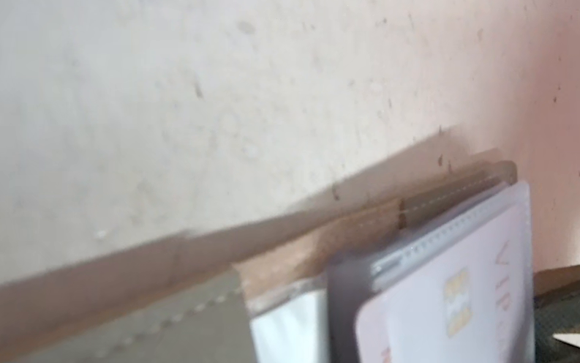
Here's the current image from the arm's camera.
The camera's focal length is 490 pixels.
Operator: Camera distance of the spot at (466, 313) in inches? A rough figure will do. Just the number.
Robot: 4
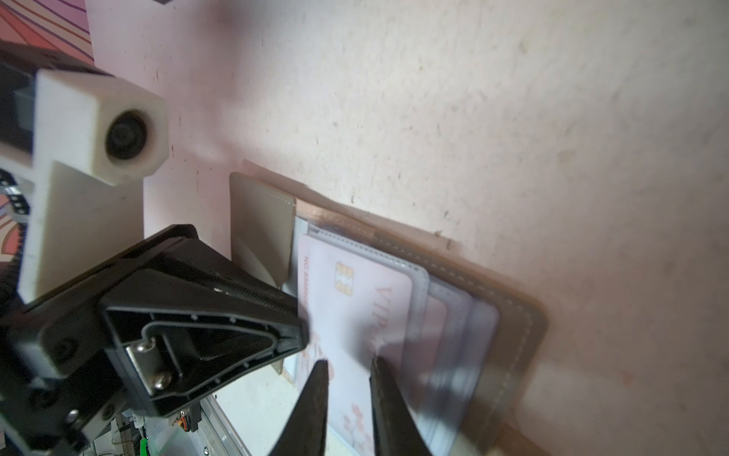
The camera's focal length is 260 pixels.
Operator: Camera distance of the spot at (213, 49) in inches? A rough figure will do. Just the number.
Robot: 6
